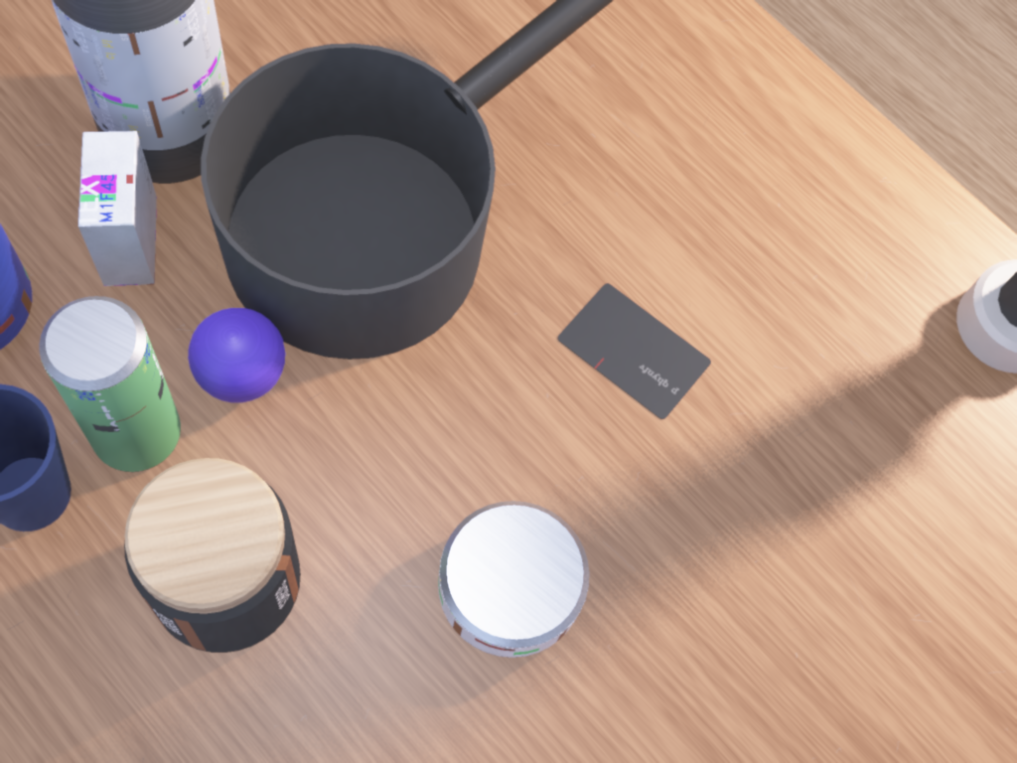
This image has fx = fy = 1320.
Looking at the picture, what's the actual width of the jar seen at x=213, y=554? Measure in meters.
Maybe 0.08 m.
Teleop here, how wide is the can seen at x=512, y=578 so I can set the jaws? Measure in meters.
Around 0.08 m, I'd say.
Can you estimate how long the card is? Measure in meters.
Probably 0.08 m.
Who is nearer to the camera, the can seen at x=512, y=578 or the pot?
The can sits closer.
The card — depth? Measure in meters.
Roughly 0.84 m.
